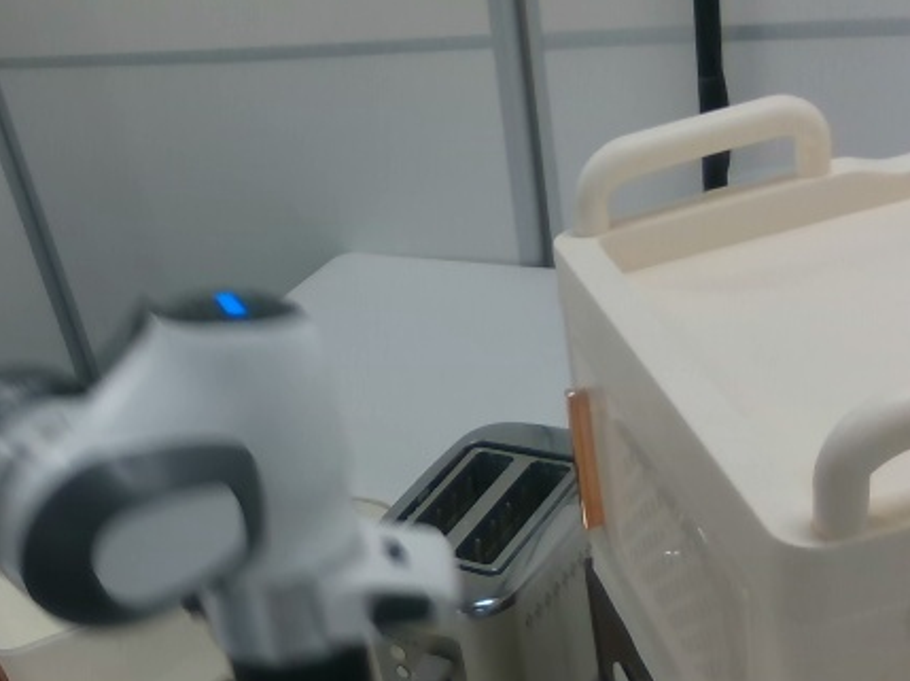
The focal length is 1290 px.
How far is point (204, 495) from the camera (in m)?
0.55
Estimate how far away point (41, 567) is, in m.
0.54
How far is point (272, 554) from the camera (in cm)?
60.6
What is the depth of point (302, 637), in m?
0.63
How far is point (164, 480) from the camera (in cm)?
54.2
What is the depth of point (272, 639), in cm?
62.7
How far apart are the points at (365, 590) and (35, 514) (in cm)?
17.3
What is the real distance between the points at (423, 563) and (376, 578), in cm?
2.8
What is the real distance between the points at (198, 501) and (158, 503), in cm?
1.9
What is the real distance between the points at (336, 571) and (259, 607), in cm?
4.1
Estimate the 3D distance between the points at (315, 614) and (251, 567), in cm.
4.2
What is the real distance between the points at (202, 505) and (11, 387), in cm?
12.2
